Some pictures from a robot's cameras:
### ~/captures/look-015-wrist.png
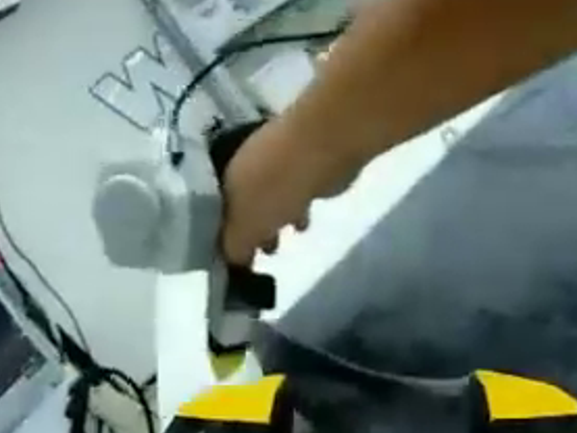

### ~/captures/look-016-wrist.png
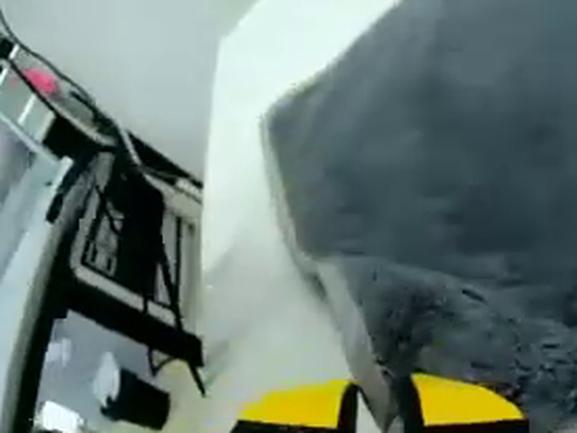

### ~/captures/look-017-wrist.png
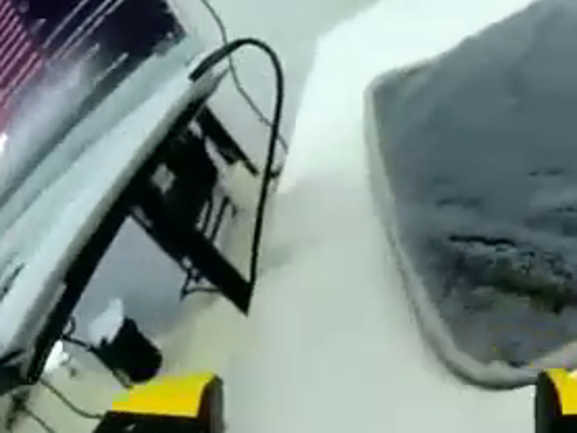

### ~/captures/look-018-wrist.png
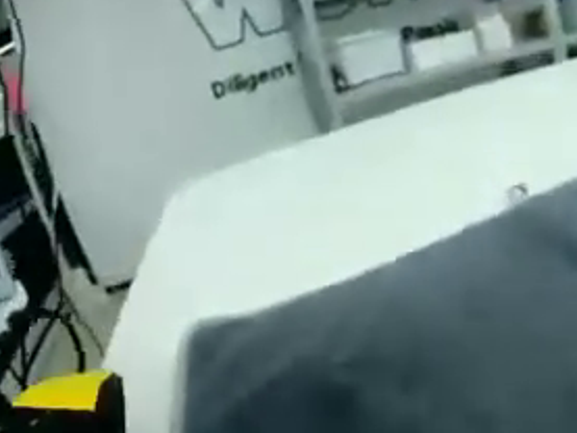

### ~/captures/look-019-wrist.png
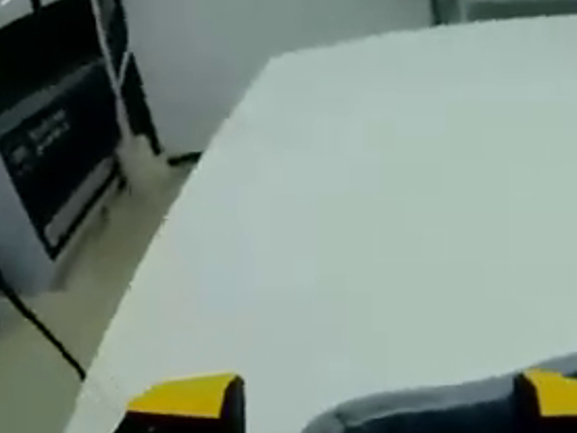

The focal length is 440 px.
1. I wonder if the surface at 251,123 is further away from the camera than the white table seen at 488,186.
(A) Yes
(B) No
A
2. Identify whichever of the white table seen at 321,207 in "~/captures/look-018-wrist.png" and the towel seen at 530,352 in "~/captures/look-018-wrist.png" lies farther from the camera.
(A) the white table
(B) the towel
A
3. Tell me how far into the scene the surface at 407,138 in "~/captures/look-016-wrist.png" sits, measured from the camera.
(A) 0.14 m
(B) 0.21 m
B
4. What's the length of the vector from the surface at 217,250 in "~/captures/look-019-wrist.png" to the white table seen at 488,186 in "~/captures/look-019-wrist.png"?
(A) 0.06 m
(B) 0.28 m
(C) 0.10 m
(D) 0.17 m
D
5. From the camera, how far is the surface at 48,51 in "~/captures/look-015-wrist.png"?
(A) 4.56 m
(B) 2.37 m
B
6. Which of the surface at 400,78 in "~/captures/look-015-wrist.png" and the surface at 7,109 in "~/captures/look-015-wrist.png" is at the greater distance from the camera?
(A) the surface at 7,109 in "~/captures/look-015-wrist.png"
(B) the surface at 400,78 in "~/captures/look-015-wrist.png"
A
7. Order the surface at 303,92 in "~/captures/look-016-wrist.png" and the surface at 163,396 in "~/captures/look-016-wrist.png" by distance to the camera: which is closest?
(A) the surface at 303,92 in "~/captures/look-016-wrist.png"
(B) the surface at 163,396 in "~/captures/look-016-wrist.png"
A
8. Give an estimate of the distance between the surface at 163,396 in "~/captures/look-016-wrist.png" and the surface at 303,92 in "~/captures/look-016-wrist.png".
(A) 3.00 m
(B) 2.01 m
B
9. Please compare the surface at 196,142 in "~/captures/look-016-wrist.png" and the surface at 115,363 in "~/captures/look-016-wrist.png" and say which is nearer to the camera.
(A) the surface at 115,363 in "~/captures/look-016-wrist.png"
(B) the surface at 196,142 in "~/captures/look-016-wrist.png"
A
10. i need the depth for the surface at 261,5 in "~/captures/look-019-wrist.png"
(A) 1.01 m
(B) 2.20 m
B
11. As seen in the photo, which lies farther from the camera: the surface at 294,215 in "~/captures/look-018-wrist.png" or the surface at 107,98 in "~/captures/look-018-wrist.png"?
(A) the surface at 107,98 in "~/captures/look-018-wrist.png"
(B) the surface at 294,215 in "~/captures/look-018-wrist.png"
A
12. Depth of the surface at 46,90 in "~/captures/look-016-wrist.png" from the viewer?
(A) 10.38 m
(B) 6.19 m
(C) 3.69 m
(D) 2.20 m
D
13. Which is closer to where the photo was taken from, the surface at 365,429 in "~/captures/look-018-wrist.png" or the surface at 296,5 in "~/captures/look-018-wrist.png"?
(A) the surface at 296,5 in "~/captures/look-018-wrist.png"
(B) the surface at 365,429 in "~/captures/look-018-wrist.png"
B
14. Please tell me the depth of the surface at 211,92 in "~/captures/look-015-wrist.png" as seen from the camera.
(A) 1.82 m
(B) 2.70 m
B
